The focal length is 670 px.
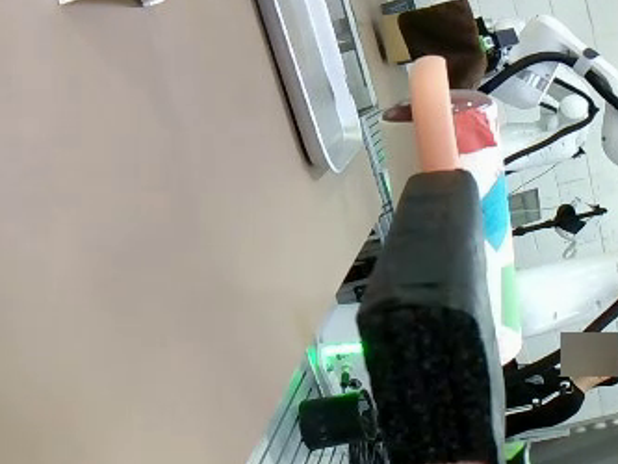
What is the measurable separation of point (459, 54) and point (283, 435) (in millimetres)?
585

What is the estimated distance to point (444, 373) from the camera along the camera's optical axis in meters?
0.09

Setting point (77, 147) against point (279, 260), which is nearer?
point (77, 147)

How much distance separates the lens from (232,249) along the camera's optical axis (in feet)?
1.90

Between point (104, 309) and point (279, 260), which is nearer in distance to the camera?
point (104, 309)

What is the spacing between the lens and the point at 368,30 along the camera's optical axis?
8.628 feet

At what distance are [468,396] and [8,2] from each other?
14.27 inches

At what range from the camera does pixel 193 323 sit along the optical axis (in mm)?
480

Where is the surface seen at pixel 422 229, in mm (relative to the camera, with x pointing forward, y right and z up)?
(113, 19, 1)

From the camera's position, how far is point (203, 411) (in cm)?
45.6

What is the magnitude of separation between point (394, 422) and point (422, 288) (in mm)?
21

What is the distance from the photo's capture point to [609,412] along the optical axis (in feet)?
13.76

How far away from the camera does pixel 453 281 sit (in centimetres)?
9.3

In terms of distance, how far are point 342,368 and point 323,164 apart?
1.331 ft

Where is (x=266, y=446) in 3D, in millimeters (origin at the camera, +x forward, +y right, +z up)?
(853, -62, -280)

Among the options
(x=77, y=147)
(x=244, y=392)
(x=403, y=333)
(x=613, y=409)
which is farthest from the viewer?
(x=613, y=409)

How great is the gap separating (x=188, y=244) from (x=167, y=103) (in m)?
0.12

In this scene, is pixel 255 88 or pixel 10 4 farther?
pixel 255 88

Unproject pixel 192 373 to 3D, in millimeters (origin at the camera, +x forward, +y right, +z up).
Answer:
(457, -83, -97)

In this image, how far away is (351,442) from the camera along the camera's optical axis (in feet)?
3.30

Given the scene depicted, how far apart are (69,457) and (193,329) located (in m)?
0.17

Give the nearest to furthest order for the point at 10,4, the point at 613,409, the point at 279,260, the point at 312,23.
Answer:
the point at 10,4, the point at 279,260, the point at 312,23, the point at 613,409

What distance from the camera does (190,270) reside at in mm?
498
